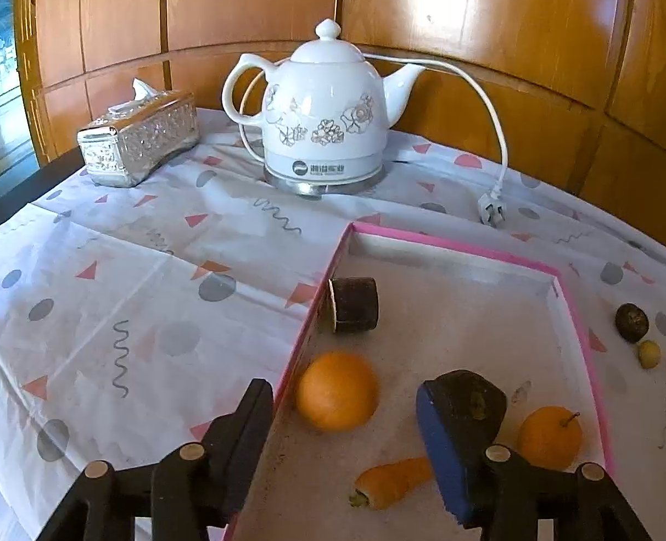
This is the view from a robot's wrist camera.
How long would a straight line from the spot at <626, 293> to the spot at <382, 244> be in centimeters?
29.3

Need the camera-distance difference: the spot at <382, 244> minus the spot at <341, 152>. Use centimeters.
-6.9

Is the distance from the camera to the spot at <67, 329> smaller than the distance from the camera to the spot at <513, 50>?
yep

